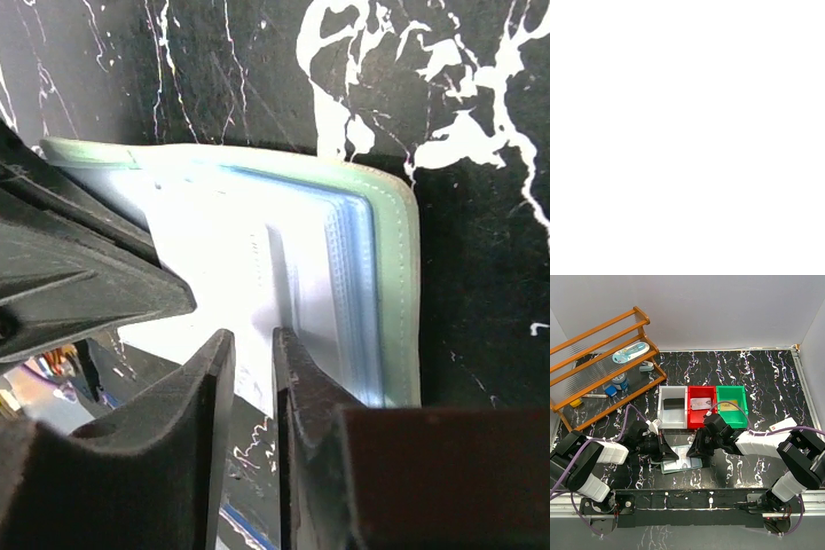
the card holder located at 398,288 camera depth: 120 mm
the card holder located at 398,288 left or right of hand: right
